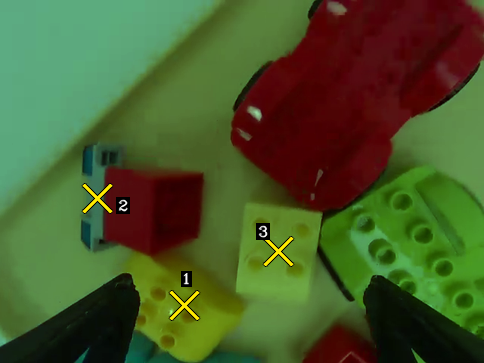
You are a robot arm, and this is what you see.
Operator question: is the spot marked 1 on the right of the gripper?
No
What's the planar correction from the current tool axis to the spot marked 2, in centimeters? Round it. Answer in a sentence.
Slide 7 cm to the left and 1 cm up.
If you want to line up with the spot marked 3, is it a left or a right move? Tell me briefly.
Easy: right.
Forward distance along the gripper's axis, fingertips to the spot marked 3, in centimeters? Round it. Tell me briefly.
Still 3 cm.
